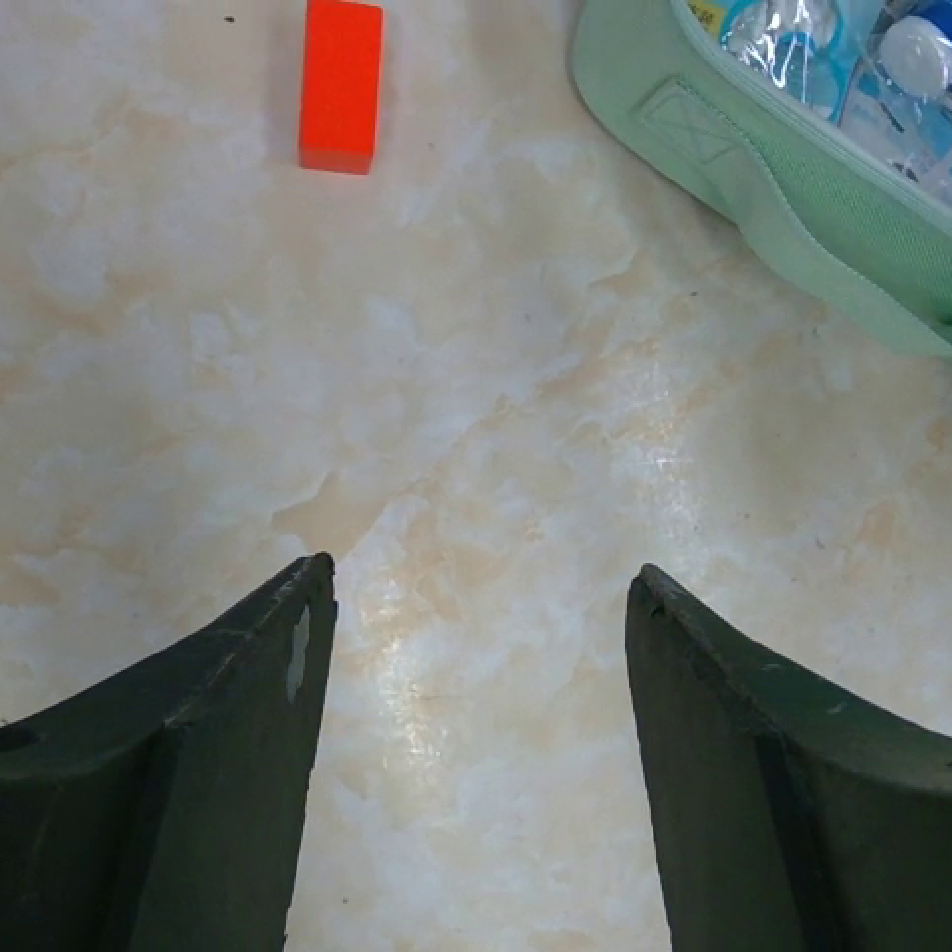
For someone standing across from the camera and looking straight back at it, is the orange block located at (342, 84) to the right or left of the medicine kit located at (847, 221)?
Right
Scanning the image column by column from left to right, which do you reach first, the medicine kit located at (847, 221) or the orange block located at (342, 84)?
The orange block
